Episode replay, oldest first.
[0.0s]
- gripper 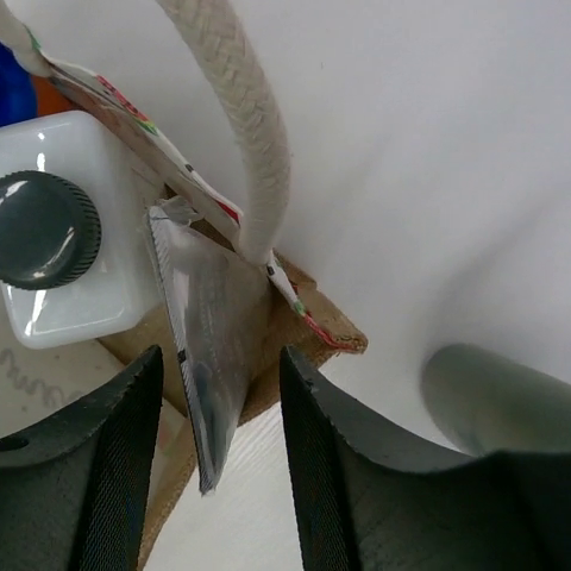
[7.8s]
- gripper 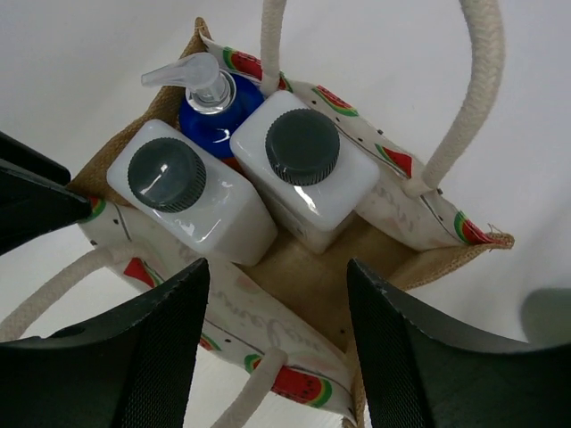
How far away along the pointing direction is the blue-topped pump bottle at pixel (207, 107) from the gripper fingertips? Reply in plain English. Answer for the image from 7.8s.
3.4 in in the pointing direction.
